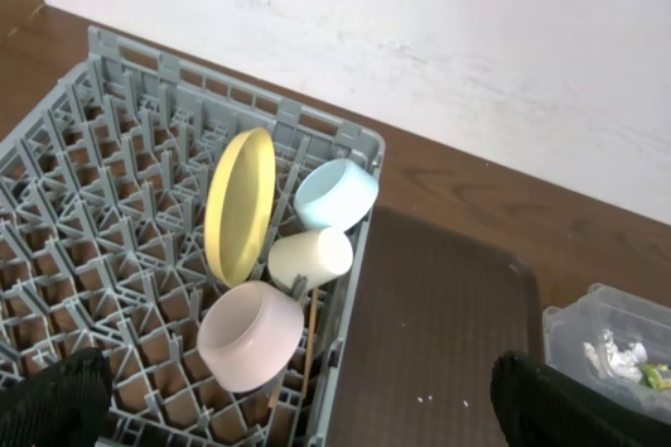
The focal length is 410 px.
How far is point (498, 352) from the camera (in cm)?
57.2
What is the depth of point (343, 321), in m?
0.45
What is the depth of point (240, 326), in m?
0.41
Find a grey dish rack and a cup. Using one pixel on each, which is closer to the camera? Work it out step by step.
Grey dish rack: at (51, 265), depth: about 50.1 cm
Cup: at (250, 330), depth: about 39.6 cm
Comparison: 39.6 < 50.1
Answer: cup
